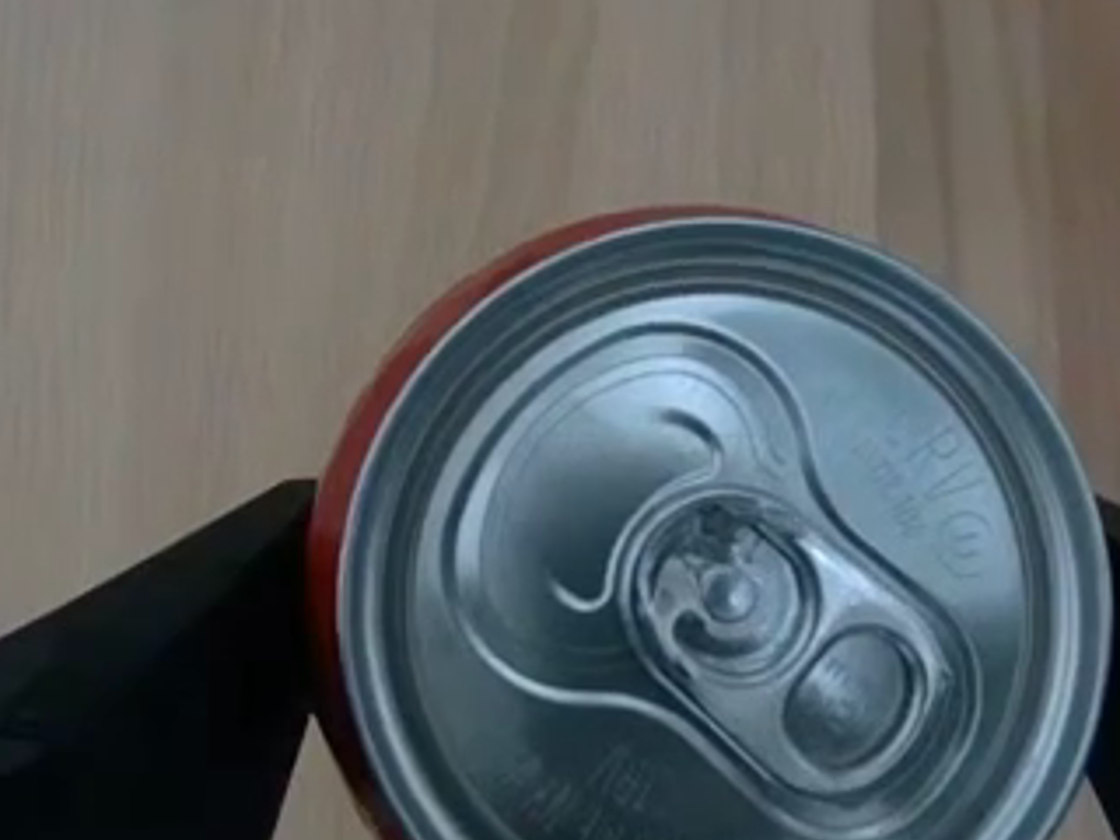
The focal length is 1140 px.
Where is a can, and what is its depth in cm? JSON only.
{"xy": [712, 586], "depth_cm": 8.3}
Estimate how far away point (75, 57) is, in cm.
22.1
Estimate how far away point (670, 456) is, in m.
0.084
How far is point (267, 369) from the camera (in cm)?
20.9
